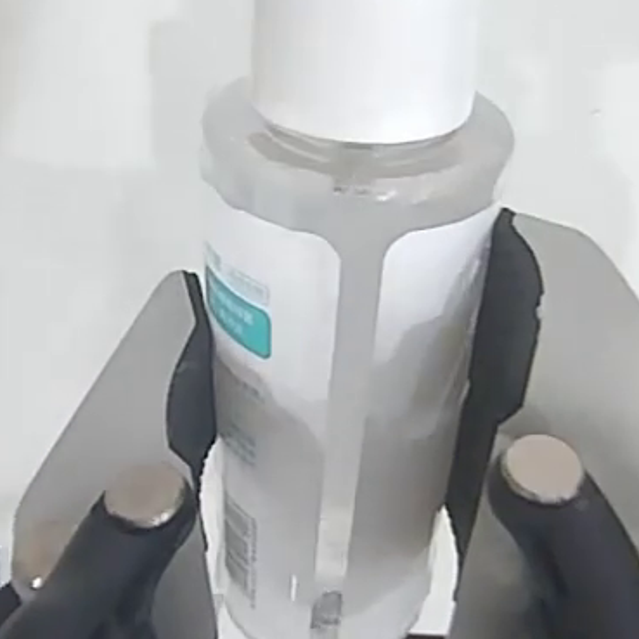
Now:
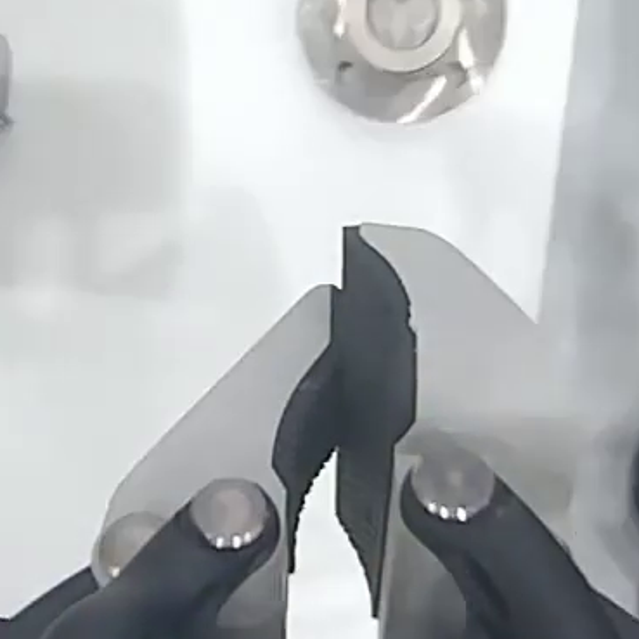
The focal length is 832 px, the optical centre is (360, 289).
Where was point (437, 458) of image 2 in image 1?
moved
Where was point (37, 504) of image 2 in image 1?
[5, 417]
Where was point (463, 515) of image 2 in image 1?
moved
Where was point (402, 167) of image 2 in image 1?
out of view
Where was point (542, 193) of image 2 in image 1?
out of view
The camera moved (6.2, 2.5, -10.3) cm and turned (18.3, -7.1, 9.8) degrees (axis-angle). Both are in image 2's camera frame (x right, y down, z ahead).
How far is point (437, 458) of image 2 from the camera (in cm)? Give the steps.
Same point in image 1: it moved, so can't triangulate
Depth by eye ~ 8.4 cm
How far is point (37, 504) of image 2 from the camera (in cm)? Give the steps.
Same point in image 1: (5, 417)
Lens distortion: small
Corrected for the turn = (5, 417) rotated by (-18.3, 7.1, -9.8) degrees = (140, 757)
Shift in y = 757 - 504 = 253 px
Pixels from centre = 757 - 289 = 468 px
Depth = (focal length * move down - pixels from centre * move ahead) / shift = (832 * 2.5 - 468 * (-10.3)) / 253 = (2080 - (-4820.4)) / 253 = 6900.4 / 253 = 27.3 cm
